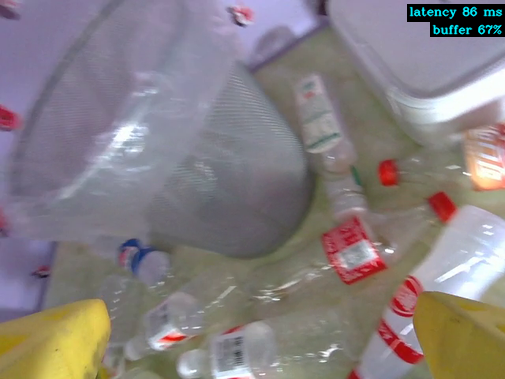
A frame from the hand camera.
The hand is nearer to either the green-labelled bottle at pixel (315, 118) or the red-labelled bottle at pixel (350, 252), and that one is the red-labelled bottle.
